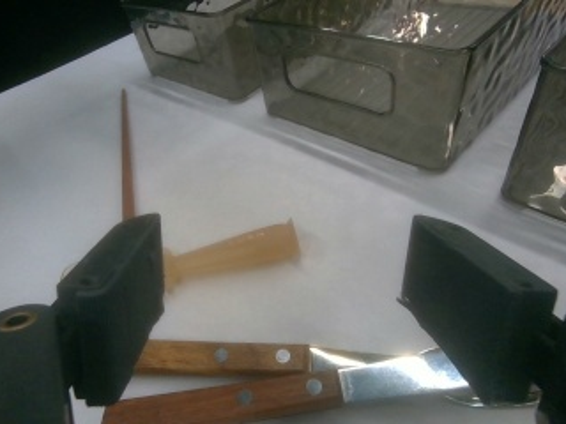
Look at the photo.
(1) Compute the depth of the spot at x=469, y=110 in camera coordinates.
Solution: about 221 millimetres
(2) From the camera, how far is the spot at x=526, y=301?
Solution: about 69 millimetres
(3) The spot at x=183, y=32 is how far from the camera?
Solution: about 324 millimetres
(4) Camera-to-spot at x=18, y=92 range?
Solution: about 440 millimetres
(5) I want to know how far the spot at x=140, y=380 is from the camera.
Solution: about 168 millimetres
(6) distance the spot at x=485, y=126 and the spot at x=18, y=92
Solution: about 496 millimetres
